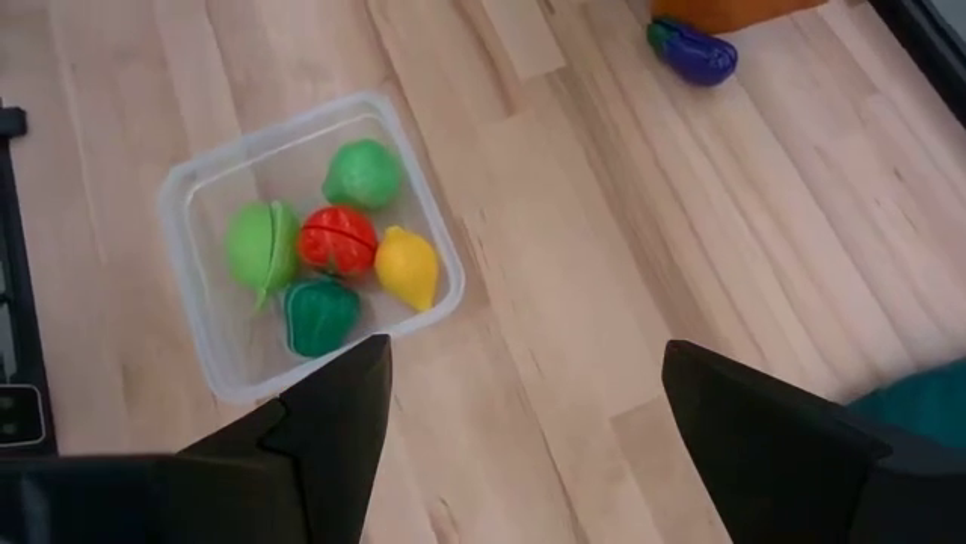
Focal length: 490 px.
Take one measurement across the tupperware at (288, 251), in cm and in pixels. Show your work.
True size ≈ 17.0 cm
Edge pixels: (183, 297), (430, 191)
Size in pixels = √((430 - 183)² + (297 - 191)²) = 269 px
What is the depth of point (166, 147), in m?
0.414
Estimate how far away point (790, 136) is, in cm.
38.3
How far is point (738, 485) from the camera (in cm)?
8.5
